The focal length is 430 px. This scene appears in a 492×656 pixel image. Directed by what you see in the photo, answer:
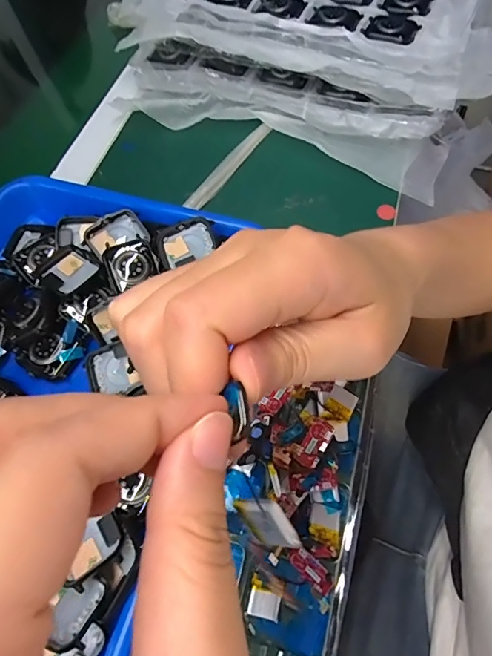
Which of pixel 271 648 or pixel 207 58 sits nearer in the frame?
pixel 271 648

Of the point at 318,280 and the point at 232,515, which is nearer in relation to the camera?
the point at 318,280

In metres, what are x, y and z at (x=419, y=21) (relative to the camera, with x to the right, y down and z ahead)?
(0.154, -0.272, 0.360)

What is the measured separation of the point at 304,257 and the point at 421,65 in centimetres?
33.1

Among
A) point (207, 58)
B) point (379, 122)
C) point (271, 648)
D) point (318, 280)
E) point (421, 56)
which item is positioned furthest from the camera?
point (207, 58)

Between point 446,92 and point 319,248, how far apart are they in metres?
0.33

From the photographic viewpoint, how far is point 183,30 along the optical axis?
1.321ft

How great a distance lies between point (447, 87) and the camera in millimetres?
354

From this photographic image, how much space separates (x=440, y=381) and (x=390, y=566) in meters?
0.18

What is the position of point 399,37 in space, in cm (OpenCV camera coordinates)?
(13.2, -25.1, 35.2)

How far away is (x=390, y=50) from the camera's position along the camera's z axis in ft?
1.15

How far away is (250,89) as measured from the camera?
41.7cm

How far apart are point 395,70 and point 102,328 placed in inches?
12.78

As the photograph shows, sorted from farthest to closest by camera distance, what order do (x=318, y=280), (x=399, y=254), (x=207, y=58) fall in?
(x=207, y=58)
(x=399, y=254)
(x=318, y=280)

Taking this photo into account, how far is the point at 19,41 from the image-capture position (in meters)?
0.84

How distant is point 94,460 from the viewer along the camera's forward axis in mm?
78

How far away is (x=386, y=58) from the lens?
1.159 feet

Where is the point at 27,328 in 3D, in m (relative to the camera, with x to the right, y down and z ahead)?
(-0.152, -0.001, 0.317)

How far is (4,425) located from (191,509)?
3.8cm

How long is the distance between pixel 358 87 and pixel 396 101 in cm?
3.6

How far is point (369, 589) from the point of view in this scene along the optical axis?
0.42 meters

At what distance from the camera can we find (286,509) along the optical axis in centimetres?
27.1

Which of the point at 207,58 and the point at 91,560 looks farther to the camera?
the point at 207,58
